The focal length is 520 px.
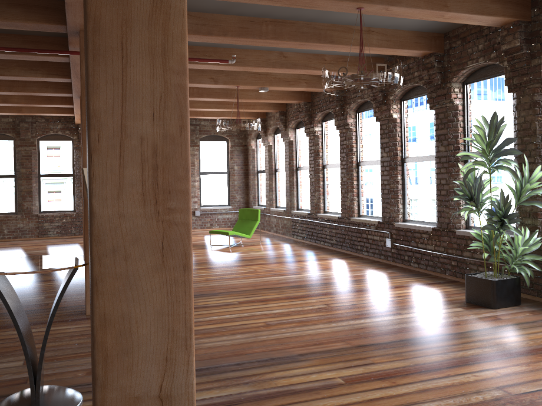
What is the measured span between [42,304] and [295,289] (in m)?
3.09

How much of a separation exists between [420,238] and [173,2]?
22.9ft

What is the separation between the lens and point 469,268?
22.8 ft

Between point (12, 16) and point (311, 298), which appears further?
point (311, 298)

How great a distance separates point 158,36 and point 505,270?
19.5ft

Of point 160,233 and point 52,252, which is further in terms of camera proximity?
point 52,252

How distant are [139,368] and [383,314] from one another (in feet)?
14.1

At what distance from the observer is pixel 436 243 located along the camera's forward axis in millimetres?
7577

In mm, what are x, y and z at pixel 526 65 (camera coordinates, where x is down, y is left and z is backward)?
(-1539, -2850, -5806)

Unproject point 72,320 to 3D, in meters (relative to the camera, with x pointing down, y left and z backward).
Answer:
(1.23, 2.07, -5.44)

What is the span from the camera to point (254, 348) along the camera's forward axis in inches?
175

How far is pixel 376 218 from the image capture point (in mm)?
9348

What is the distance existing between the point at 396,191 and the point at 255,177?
735 centimetres

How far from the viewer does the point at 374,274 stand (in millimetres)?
7763

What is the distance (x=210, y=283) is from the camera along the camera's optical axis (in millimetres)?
7284

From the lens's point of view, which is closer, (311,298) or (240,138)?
(311,298)

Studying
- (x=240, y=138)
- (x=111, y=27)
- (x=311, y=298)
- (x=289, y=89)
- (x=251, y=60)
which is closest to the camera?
(x=111, y=27)

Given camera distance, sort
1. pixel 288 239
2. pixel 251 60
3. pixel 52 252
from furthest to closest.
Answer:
1. pixel 288 239
2. pixel 52 252
3. pixel 251 60

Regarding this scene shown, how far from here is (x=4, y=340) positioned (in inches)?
189

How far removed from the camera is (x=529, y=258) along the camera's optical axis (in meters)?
5.71

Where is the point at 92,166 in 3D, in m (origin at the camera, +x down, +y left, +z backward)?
(-0.10, 0.50, -1.46)

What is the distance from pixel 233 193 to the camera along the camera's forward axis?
15.8m

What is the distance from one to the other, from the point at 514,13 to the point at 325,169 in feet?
19.3
